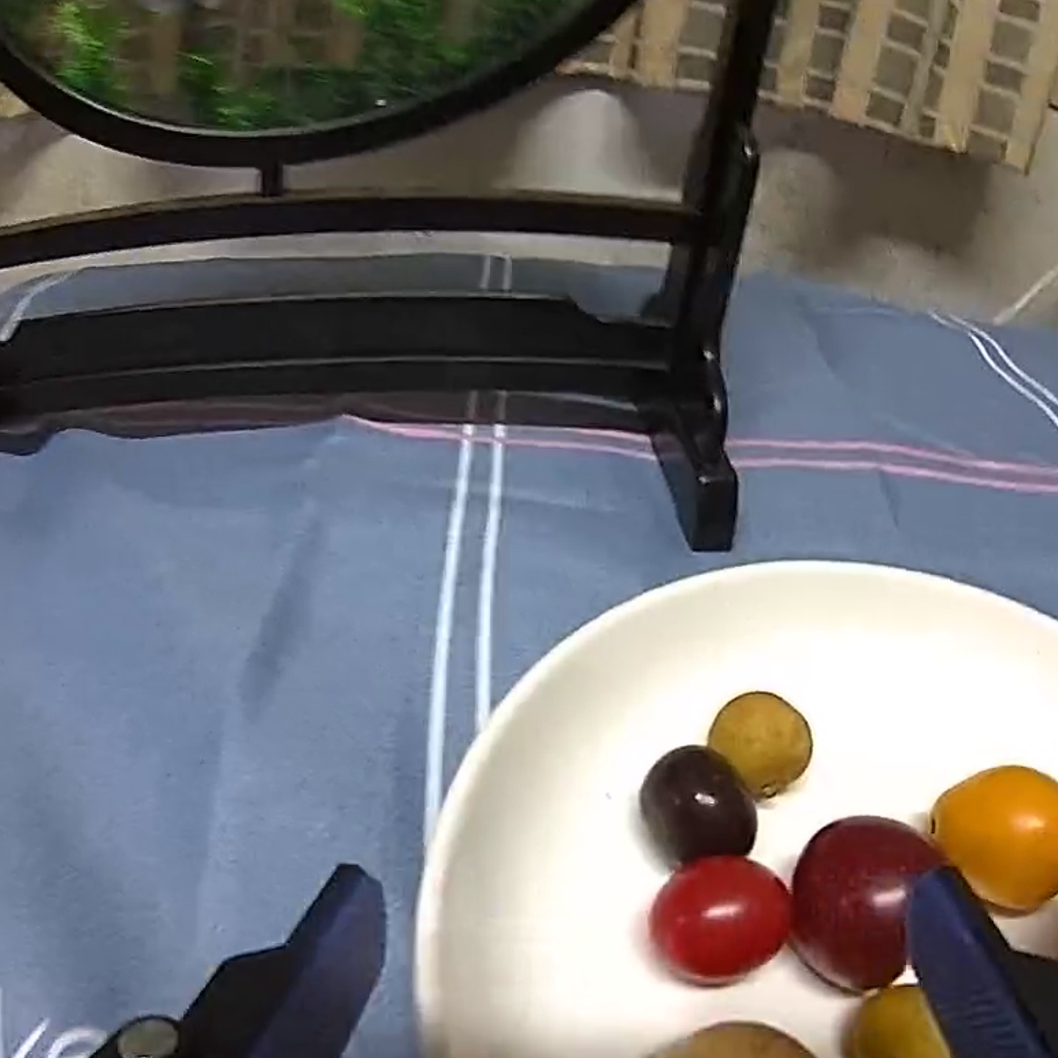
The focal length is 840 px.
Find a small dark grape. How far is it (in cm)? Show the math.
Location: (697, 802)
Endpoints: (639, 815), (750, 795)
Span in the image = √((750 - 639)² + (815 - 795)²) = 113 px
Physical span ≈ 2.6 cm
Distance from the camera = focal length · physical span / span in the image = 840 · 2.6 / 113 = 19.3 cm
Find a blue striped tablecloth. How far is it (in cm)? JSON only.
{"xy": [164, 674], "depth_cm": 21.8}
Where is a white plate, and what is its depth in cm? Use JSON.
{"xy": [508, 879], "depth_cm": 17.5}
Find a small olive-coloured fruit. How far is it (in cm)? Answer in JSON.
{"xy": [895, 1042], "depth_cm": 15.6}
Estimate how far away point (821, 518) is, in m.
0.323
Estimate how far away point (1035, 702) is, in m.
0.251
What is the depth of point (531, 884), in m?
0.180
